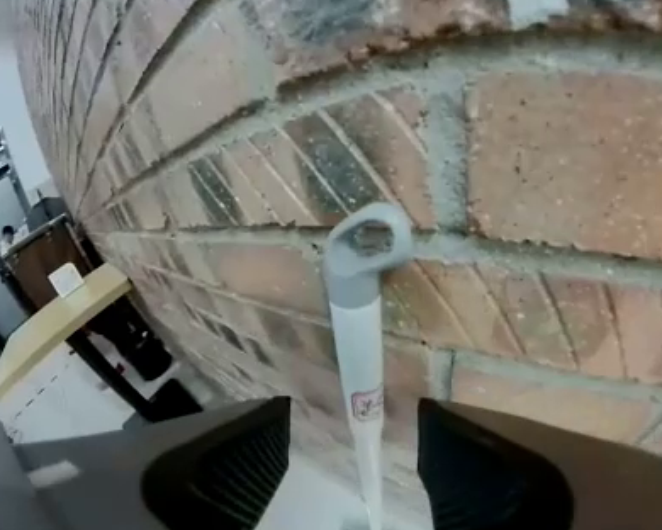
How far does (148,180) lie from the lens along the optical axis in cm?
21.7

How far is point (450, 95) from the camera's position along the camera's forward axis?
0.199ft

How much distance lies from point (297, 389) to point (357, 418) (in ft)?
0.57

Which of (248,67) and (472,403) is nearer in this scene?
(248,67)

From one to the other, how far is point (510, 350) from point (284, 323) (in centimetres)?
15.8

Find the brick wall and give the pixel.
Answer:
(628, 167)

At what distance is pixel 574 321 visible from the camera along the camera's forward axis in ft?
0.23

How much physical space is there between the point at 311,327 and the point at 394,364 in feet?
0.21

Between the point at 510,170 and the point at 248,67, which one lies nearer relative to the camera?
the point at 510,170

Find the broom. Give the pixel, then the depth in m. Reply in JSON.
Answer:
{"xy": [353, 340], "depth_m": 0.109}

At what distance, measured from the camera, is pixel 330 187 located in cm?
10.5

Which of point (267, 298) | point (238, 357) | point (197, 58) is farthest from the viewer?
point (238, 357)

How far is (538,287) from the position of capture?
0.242 ft

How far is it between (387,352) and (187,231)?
198 mm

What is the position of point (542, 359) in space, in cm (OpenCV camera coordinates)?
(9.1, 4.1, 8.6)

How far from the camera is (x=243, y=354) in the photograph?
0.34m

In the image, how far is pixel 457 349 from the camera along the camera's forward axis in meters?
0.11

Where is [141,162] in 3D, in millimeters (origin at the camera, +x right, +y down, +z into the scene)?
(-177, -96, 205)

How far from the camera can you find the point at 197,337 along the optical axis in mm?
482
